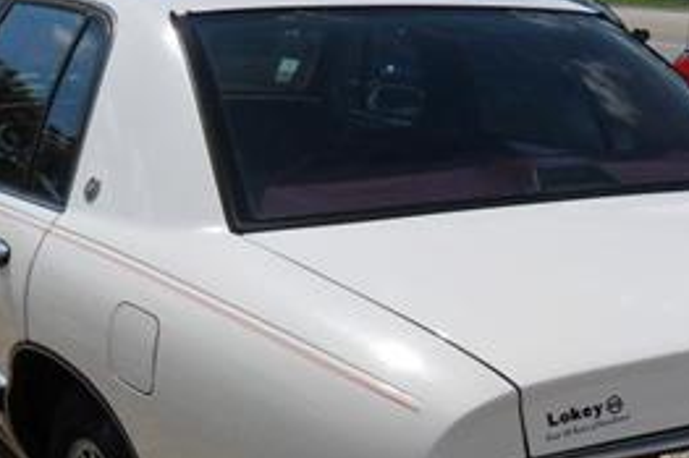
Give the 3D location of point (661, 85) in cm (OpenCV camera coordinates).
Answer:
(86, -39, 372)

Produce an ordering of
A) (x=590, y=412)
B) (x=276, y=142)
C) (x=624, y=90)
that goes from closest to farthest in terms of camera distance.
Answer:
(x=590, y=412) < (x=276, y=142) < (x=624, y=90)

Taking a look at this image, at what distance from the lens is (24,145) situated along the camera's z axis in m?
3.63

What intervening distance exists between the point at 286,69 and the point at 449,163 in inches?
18.7

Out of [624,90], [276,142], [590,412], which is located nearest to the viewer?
[590,412]

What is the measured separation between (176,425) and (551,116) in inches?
53.4

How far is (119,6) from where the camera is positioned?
11.4 ft

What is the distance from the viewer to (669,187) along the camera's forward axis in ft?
10.6

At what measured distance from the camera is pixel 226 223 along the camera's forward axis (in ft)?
9.19

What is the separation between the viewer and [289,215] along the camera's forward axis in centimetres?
285

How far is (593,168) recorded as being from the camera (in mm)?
3235

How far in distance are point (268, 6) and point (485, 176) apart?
746 mm

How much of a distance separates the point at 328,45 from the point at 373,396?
4.65 ft

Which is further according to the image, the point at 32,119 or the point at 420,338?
the point at 32,119

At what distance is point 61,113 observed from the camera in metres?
3.48

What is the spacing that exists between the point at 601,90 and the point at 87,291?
57.1 inches

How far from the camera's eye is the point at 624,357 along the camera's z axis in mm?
2186

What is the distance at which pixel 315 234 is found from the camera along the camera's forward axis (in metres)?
2.76

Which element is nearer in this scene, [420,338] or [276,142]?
[420,338]

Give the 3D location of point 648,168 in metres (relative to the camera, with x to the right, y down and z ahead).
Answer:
(0.74, -0.15, 3.32)

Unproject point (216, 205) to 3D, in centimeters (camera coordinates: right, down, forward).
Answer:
(-26, -5, 285)

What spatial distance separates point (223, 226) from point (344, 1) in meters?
1.02

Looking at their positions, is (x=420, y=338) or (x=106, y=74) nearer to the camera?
(x=420, y=338)
